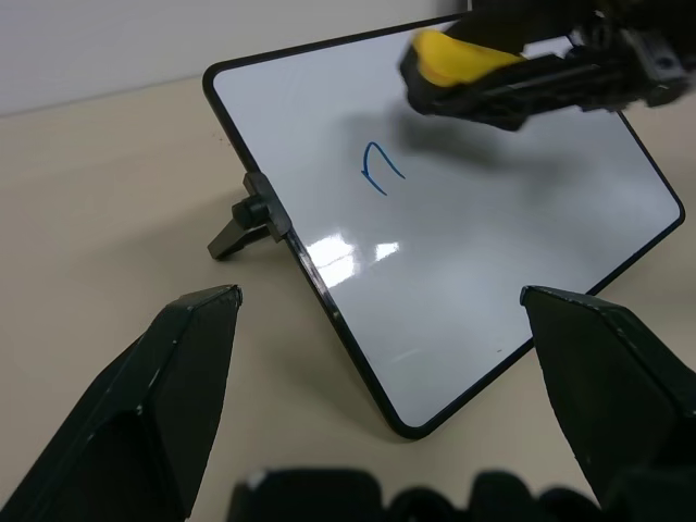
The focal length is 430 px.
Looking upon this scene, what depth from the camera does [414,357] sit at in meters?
0.200

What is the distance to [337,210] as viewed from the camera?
0.680 feet

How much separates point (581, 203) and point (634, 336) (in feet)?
0.750

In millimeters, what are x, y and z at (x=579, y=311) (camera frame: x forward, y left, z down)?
(81, -44, 9)

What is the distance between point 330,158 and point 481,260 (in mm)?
96

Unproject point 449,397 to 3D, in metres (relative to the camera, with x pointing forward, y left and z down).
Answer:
(0.199, -0.048, 0.062)

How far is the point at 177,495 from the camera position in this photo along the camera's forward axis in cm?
6.6

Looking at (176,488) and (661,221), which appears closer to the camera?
(176,488)

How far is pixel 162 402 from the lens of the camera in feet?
0.204

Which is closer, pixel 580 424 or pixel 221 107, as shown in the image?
pixel 580 424

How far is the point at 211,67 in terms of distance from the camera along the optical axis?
205mm

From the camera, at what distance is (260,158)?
201 mm

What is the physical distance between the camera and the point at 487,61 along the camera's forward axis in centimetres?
18.4

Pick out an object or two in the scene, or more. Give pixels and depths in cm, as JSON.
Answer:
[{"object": "small black knob", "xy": [247, 216], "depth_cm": 18.9}]

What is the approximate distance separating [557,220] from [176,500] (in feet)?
0.830

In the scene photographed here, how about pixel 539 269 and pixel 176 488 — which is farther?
pixel 539 269

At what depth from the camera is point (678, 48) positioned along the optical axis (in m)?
0.179

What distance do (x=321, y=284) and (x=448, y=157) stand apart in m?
0.107
